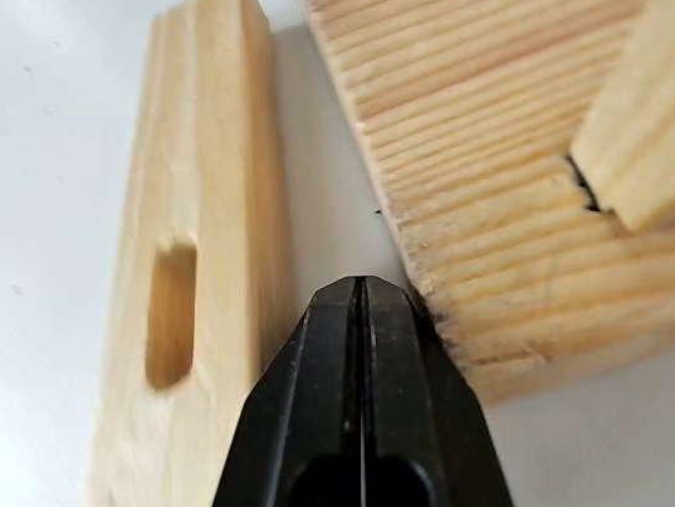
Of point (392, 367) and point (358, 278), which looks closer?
point (392, 367)

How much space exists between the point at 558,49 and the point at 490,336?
7.7 cm

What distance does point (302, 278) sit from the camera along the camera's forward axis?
10.4cm

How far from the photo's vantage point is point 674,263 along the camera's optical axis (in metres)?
0.066

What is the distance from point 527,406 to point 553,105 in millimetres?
70

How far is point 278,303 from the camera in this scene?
3.42 inches

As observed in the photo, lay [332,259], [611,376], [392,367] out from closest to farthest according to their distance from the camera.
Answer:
[392,367] → [611,376] → [332,259]

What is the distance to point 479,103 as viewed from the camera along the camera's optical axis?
89 millimetres

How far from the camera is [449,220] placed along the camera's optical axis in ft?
0.261

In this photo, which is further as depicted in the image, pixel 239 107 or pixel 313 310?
pixel 239 107

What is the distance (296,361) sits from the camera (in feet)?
0.207

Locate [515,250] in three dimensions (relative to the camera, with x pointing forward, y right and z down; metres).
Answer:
(0.075, 0.036, 0.000)

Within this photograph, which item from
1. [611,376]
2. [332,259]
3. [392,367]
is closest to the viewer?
[392,367]

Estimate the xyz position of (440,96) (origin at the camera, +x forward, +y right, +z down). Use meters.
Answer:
(0.092, 0.025, -0.038)

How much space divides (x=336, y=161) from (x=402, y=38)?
37mm

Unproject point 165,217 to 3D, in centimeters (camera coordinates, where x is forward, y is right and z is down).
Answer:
(10.1, -4.4, -0.9)

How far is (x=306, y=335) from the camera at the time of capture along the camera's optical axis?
0.067 metres

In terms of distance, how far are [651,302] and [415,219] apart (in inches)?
1.75

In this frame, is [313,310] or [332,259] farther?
[332,259]

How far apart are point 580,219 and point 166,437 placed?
0.093 m

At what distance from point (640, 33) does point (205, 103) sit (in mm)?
103

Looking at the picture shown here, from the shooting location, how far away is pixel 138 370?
0.085m

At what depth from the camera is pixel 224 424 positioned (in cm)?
7.4
